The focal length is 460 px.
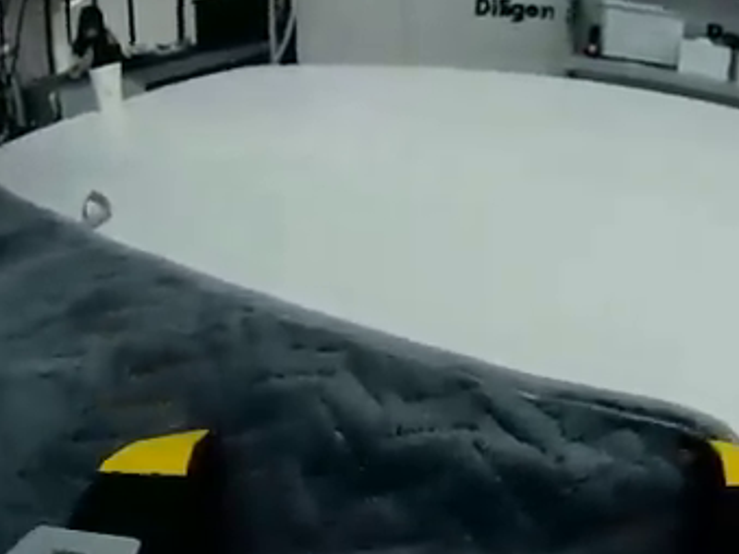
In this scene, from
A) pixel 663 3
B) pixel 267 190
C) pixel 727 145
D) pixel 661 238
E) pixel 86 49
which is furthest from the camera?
pixel 86 49

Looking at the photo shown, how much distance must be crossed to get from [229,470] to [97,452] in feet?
0.164

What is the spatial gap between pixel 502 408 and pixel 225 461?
8.4cm

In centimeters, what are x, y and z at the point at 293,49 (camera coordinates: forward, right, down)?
(265.9, -53.1, -142.8)

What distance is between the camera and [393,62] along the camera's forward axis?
8.373 ft

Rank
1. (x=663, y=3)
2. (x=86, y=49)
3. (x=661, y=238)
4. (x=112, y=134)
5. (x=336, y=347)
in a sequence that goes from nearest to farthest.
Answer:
(x=336, y=347) < (x=661, y=238) < (x=112, y=134) < (x=663, y=3) < (x=86, y=49)

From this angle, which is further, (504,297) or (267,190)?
(267,190)

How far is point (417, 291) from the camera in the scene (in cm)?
19.7

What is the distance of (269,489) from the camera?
0.114m

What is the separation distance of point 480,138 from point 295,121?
21.5 centimetres

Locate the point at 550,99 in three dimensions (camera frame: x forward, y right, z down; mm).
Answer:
(557, 242, -241)

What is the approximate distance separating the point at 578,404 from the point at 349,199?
197 millimetres

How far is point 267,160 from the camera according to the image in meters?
0.370

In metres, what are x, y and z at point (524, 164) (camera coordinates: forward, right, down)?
(0.328, 0.117, -0.085)

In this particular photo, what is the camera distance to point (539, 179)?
0.300 metres

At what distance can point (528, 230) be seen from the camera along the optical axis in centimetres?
23.7

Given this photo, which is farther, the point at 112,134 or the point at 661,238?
the point at 112,134

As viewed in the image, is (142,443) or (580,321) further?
(580,321)

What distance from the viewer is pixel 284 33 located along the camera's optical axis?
99.31 inches

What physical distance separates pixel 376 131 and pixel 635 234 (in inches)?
10.68

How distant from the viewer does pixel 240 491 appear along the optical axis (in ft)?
0.365

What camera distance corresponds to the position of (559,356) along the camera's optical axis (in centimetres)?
15.3

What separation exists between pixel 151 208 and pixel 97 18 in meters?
3.729
